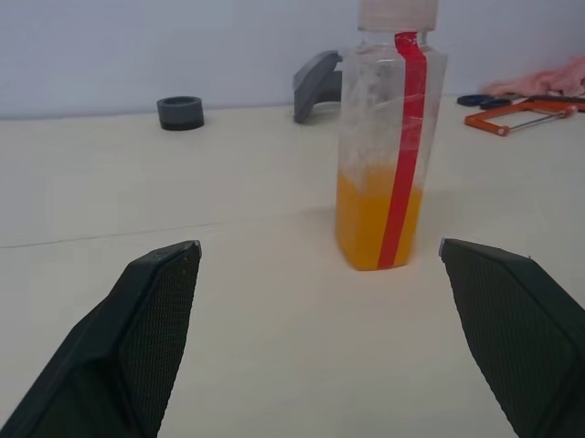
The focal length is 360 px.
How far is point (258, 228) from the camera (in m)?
0.294
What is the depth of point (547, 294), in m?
0.067
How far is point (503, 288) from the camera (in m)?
0.075
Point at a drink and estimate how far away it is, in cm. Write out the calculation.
Location: (374, 219)
Endpoints: (339, 130), (433, 138)
Size in pixels = sqrt((433 - 339)**2 + (138 - 130)**2) = 94 px
Actual size ~ 5.6 cm
Depth = focal length * actual size / size in pixels = 360 * 5.6 / 94 = 21.4 cm
